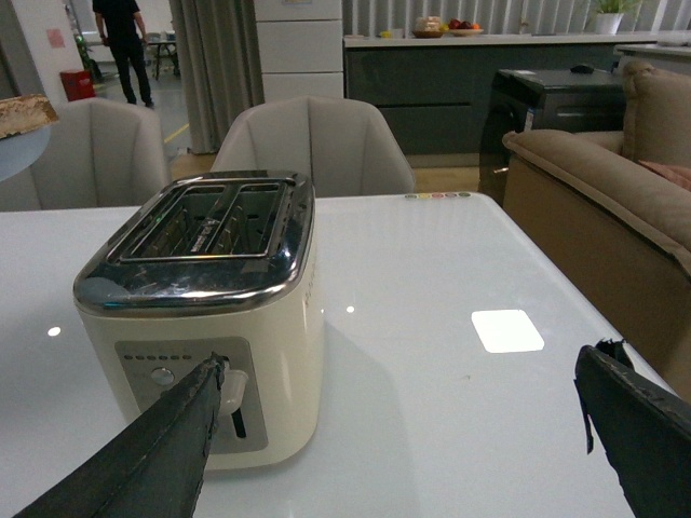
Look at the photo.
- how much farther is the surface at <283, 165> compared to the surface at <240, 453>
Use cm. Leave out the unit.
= 74.9
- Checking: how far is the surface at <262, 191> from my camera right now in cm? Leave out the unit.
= 43.1
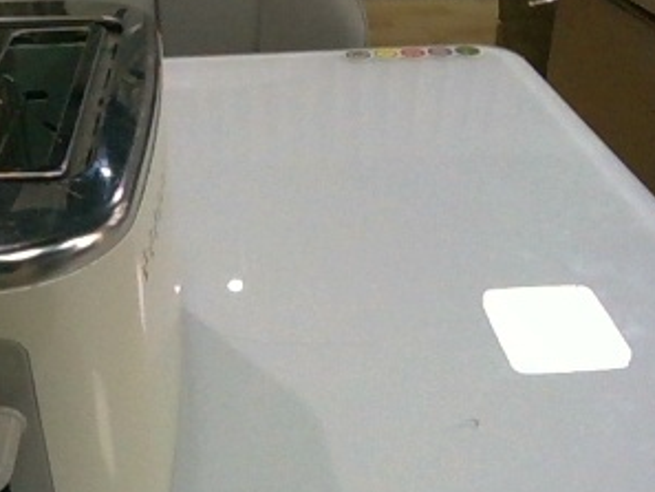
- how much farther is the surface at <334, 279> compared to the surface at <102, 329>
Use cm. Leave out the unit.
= 29.3
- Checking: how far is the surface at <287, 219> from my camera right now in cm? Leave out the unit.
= 63.3
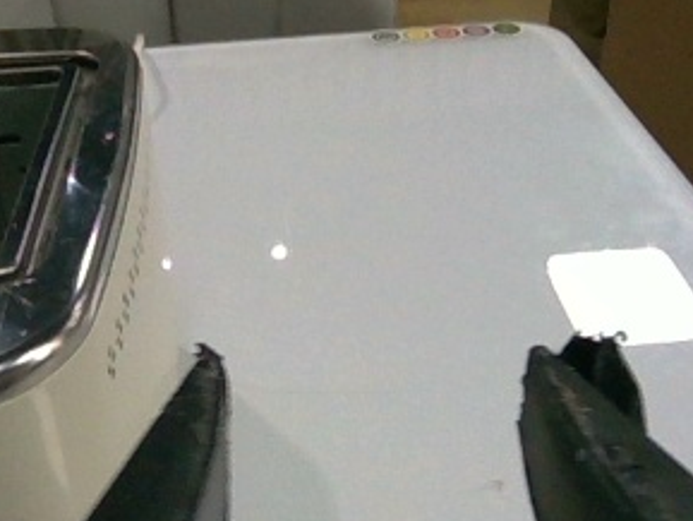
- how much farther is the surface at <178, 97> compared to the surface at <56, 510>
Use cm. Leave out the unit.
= 49.9
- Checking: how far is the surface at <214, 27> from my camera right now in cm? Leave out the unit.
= 104.9
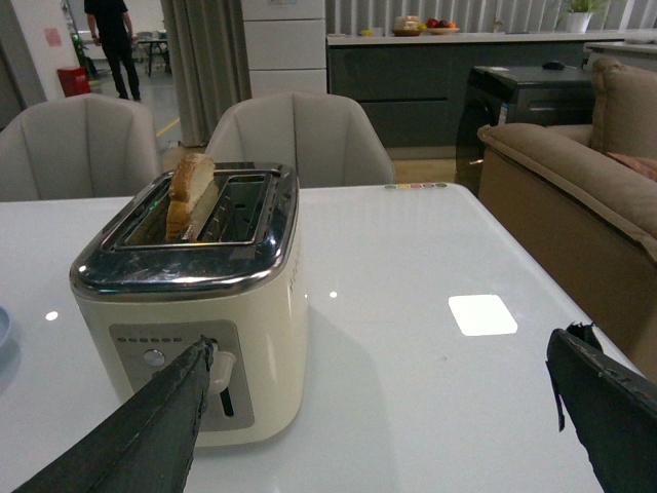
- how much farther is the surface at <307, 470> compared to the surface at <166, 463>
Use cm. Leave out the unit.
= 26.8
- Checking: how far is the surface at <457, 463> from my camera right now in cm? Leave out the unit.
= 34.9
